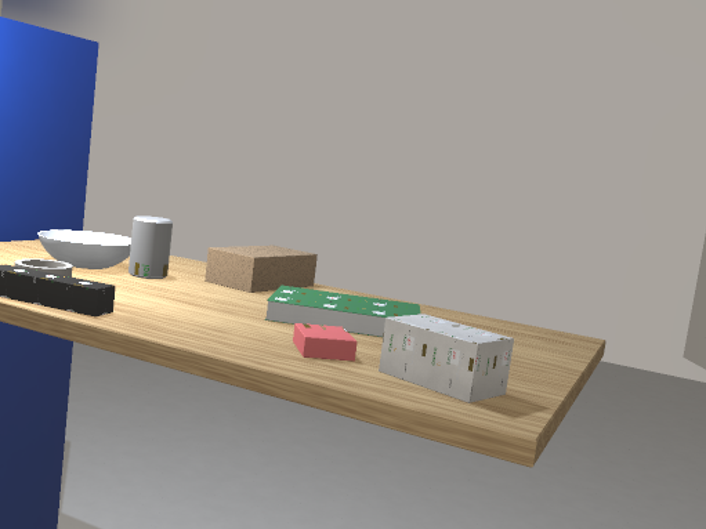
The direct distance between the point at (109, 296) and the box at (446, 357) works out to 491 mm.
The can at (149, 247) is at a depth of 1443 mm.
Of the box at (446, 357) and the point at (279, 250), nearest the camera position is the box at (446, 357).
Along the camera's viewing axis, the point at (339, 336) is 1067 mm out.
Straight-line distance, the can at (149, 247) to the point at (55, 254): 179 mm.
